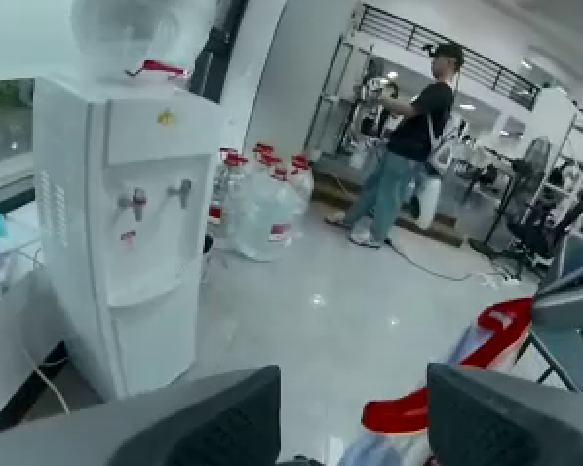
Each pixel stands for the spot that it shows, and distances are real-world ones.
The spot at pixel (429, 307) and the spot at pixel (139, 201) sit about 162.4 cm from each other.
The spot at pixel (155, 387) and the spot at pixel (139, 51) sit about 84.2 cm from each other.
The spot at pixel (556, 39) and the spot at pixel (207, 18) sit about 391.0 cm from each other.
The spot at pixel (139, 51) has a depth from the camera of 43.3 cm.
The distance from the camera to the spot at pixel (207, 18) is 49.5 cm.
